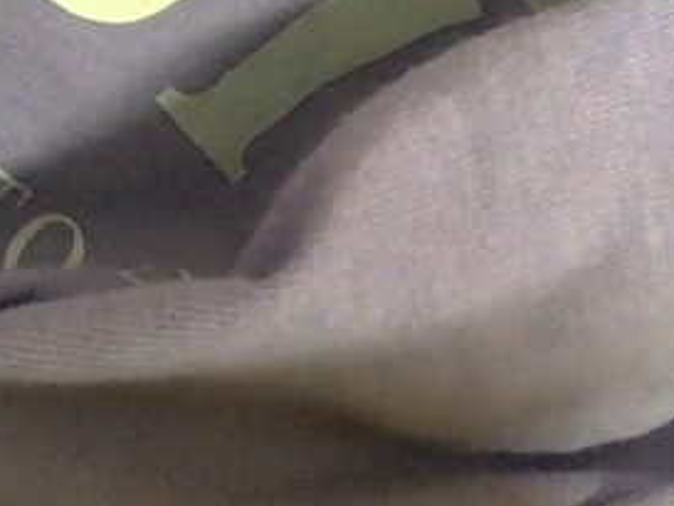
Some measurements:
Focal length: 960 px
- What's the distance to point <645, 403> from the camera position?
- About 9.4 cm.
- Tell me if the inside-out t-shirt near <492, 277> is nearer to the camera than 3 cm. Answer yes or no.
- No.
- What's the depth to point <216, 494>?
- About 8.2 cm.
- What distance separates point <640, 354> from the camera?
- About 8.8 cm.
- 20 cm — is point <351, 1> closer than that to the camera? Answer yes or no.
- Yes.
